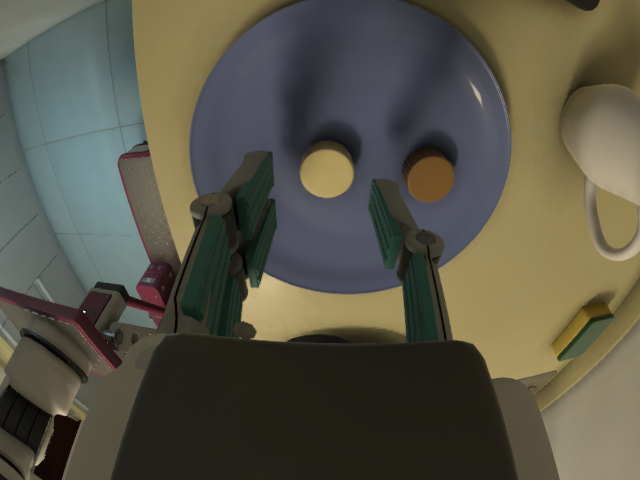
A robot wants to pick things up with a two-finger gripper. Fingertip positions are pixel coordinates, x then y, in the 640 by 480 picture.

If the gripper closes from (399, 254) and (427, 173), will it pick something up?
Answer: No

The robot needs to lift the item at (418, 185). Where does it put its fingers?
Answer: [[391, 195], [458, 147]]

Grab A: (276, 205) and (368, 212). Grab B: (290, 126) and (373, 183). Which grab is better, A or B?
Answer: B

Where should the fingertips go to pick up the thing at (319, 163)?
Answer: [[283, 165], [371, 166]]

